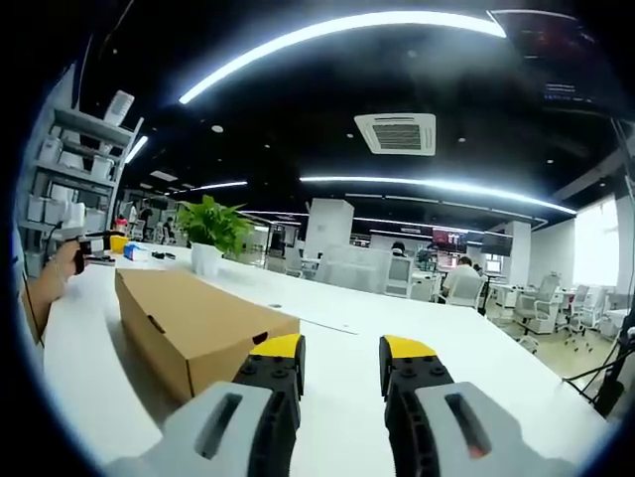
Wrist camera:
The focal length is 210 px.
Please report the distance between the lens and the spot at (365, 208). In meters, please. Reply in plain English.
The z-distance from the camera to the spot at (365, 208) is 5.23 m.
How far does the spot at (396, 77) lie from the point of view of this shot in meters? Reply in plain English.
The spot at (396, 77) sits 1.51 m from the camera.
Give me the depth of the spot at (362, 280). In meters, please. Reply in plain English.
The distance from the camera to the spot at (362, 280) is 1.24 m.
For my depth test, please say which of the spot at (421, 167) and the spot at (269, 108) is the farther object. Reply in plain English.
Given the spot at (421, 167) and the spot at (269, 108), the farther one from the lens is the spot at (421, 167).
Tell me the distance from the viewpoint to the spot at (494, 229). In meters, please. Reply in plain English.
The distance from the camera to the spot at (494, 229) is 4.93 m.
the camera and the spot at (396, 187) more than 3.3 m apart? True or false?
true
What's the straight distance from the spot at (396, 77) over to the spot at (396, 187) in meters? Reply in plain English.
A straight line from the spot at (396, 77) to the spot at (396, 187) would be 2.92 m long.
